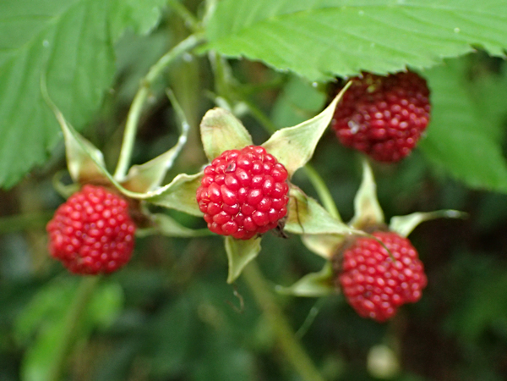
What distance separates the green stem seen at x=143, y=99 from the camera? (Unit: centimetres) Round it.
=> 11cm
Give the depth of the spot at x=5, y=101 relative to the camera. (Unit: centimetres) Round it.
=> 11cm
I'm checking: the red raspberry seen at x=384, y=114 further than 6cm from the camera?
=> yes
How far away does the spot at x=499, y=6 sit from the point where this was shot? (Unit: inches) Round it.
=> 4in
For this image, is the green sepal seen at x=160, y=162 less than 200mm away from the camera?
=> yes
